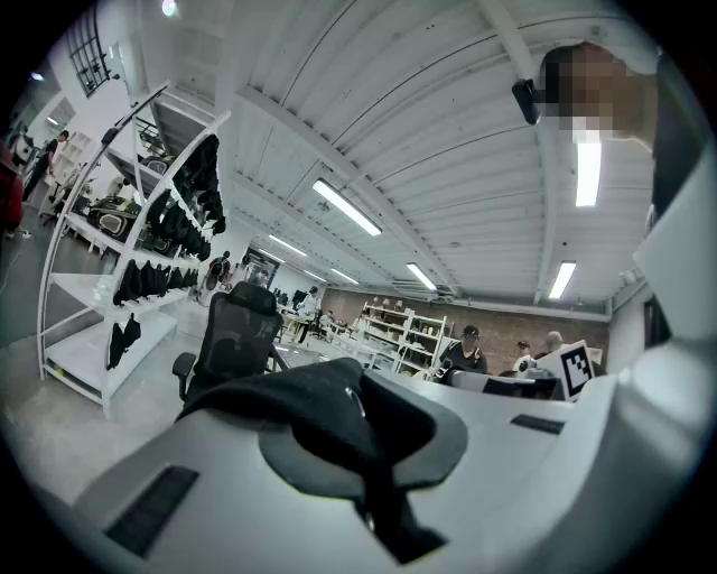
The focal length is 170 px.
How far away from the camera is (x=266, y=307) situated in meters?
1.161

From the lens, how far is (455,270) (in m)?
3.582

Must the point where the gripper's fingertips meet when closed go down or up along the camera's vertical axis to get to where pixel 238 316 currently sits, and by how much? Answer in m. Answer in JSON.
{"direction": "down", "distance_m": 0.158}

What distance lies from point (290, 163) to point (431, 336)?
472.0cm

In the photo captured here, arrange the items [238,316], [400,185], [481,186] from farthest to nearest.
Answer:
[400,185] > [481,186] > [238,316]

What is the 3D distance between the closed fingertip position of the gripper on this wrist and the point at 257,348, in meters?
1.282

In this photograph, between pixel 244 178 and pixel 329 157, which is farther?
pixel 244 178

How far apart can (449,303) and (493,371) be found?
210.9 cm

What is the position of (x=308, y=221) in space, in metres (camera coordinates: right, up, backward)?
(-1.122, 1.497, -3.635)

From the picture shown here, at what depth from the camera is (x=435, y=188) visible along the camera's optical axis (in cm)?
183.9

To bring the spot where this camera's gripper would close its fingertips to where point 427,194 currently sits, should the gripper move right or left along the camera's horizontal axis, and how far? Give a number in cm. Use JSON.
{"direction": "right", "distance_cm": 90.6}

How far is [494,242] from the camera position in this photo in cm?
223.5

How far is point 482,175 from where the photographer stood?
137.4 cm

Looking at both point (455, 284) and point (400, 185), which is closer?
point (400, 185)

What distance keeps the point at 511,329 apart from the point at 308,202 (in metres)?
5.430

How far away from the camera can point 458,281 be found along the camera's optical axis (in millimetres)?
4023

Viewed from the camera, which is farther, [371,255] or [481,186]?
[371,255]

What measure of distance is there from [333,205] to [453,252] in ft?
8.022

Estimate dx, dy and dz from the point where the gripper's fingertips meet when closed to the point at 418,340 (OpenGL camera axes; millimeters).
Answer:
(1661, -1419, -4297)

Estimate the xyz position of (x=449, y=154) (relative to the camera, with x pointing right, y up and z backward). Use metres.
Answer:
(0.932, 1.350, -1.330)

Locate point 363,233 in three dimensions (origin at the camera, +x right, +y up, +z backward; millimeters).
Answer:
(122, 1150, -3550)

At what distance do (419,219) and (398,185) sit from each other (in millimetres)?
708

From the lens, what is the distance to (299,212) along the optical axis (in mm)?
3492

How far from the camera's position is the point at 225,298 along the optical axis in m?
0.986

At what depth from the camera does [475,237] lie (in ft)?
7.664

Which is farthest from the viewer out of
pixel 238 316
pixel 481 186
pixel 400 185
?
pixel 400 185

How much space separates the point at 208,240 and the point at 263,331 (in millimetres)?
1967
